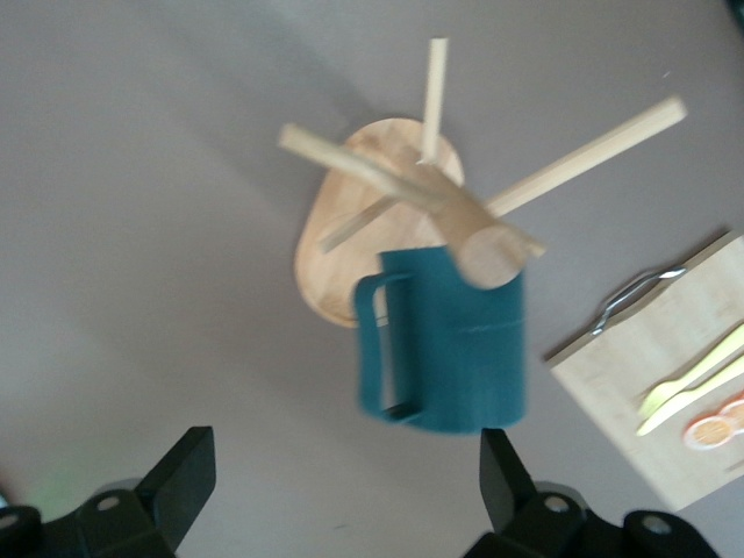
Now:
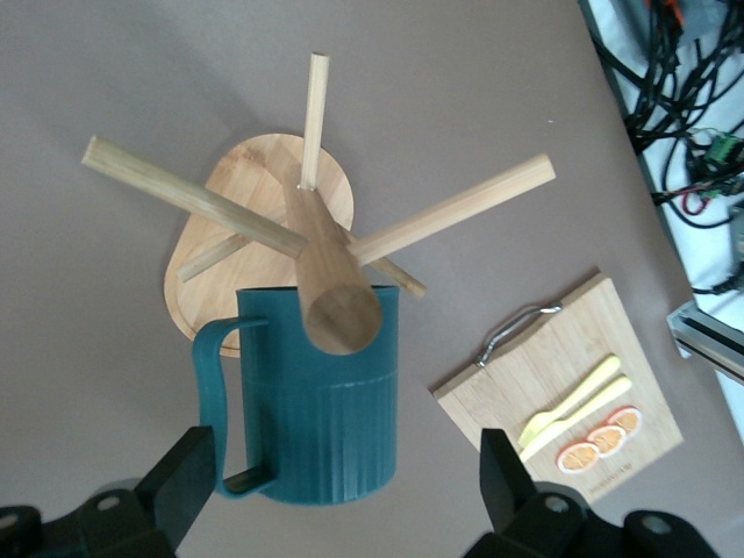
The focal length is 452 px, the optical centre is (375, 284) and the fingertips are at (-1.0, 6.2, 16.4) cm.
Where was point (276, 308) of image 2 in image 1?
[416, 262]
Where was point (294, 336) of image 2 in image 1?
[436, 286]
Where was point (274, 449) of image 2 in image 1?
[422, 385]
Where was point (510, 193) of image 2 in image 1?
[639, 137]
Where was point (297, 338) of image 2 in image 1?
[438, 287]
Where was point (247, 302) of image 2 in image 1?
[389, 260]
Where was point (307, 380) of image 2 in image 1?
[450, 323]
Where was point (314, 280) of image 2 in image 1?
[462, 227]
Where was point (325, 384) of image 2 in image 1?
[465, 326]
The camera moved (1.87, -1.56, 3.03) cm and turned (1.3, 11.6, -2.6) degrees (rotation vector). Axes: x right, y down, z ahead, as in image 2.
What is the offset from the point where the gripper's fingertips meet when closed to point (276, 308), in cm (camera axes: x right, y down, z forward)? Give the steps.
Same point in image 1: (416, 262)
Lens distortion: small
With the camera's turn undone = (416, 262) rotated by (-1.3, -11.6, 2.6) degrees = (325, 272)
Disparity in x = 325 - 276 = 49 px
Pixels from centre = 325 - 375 = -50 px
Depth = (focal length * move right - pixels from centre * move ahead) / disparity = (452 * 1.87 - (-50) * 3.03) / 49 = (845.24 - (-151.5)) / 49 = 996.74 / 49 = 20.3 cm
Right of the camera = (x - centre x) * depth / focal length = (276 - 375) * 20.3 / 452 = -4.4 cm
Down from the camera = (y - centre y) * depth / focal length = (308 - 284) * 20.3 / 452 = 1.1 cm
From the fingertips = (right, down, depth) - fingertips = (-4.4, 1.1, 20.3) - (-1.0, 6.2, 16.4) = (-3.4, -5.1, 3.9) cm
Between the fingers? no
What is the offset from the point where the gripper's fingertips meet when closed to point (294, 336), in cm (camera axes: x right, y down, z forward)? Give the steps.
Same point in image 1: (436, 286)
Lens distortion: small
With the camera's turn undone = (436, 286) rotated by (-1.3, -11.6, 2.6) degrees = (344, 297)
Disparity in x = 344 - 294 = 50 px
Pixels from centre = 344 - 375 = -31 px
Depth = (focal length * move right - pixels from centre * move ahead) / disparity = (452 * 1.87 - (-31) * 3.03) / 50 = (845.24 - (-93.93)) / 50 = 939.17 / 50 = 18.8 cm
Right of the camera = (x - centre x) * depth / focal length = (294 - 375) * 18.8 / 452 = -3.4 cm
Down from the camera = (y - centre y) * depth / focal length = (336 - 284) * 18.8 / 452 = 2.2 cm
From the fingertips = (right, down, depth) - fingertips = (-3.4, 2.2, 18.8) - (-1.0, 6.2, 16.4) = (-2.4, -4.0, 2.4) cm
Between the fingers? no
